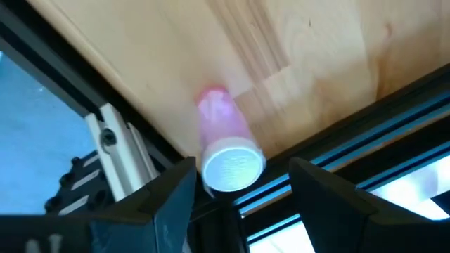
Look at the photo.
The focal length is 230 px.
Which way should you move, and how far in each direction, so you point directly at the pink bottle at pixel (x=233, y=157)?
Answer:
Left 1 cm / up 1 cm
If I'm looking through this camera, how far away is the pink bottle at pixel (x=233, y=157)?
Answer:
About 9 cm
